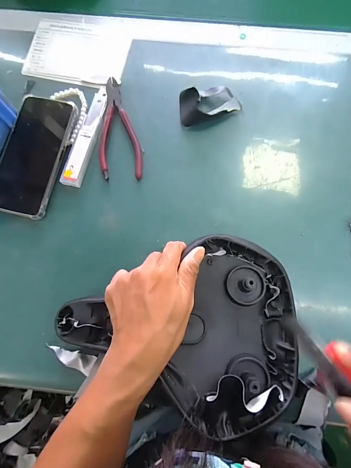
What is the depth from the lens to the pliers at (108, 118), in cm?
36.8
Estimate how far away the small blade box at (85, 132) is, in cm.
36.3
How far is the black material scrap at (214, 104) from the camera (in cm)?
36.5
